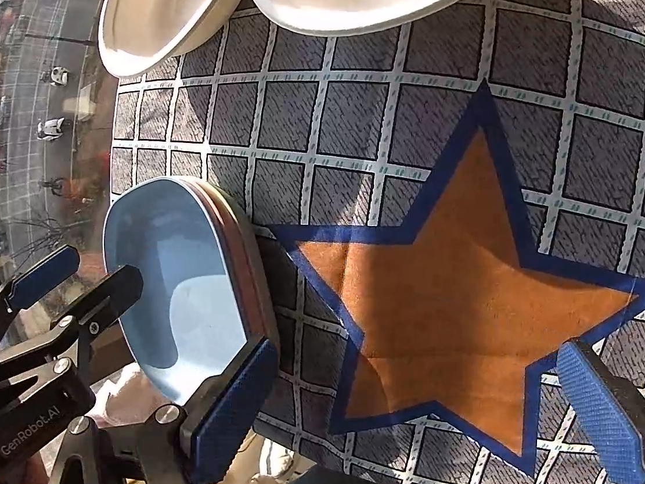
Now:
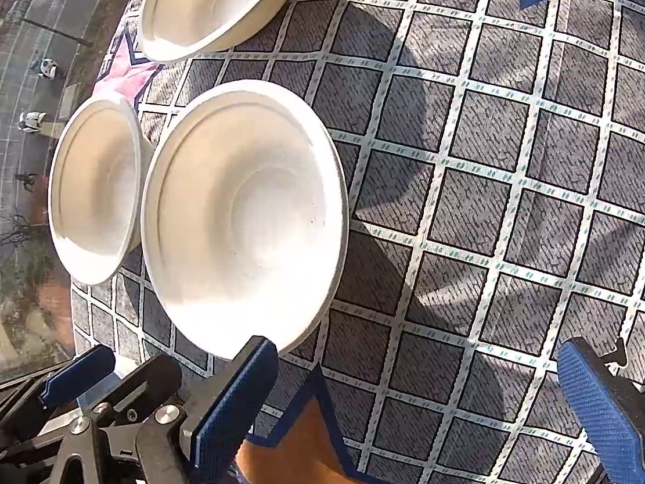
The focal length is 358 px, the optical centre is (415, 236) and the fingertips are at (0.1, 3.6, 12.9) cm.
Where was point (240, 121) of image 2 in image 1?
out of view
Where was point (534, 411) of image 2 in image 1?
out of view
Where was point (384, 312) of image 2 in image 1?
[558, 10]
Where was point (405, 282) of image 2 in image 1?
out of view
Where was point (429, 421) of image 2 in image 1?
[629, 145]
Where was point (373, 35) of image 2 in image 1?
out of view
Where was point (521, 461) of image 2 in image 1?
out of view
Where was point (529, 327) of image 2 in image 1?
out of view
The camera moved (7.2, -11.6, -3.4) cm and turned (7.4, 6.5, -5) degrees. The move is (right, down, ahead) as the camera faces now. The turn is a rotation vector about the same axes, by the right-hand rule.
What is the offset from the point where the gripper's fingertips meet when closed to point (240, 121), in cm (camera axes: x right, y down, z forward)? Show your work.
Match in image 1: out of view, so can't triangulate
Estimated depth ≈ 16.3 cm
Right of the camera ≈ -9.1 cm
Down from the camera ≈ -6.0 cm
Offset = (right, down, depth) - fingertips = (-9.1, -6.0, 16.3) - (0.1, 3.6, 12.9) = (-9.2, -9.6, 3.4) cm
Would the fingertips close on that exact spot? no
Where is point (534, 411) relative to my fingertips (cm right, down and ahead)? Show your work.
Match in image 1: out of view, so can't triangulate
Estimated depth ≈ 16.8 cm
Right of the camera ≈ 6.4 cm
Down from the camera ≈ 9.4 cm
Offset = (right, down, depth) - fingertips = (6.4, 9.4, 16.8) - (0.1, 3.6, 12.9) = (6.3, 5.8, 3.9) cm
Would the fingertips close on that exact spot? no
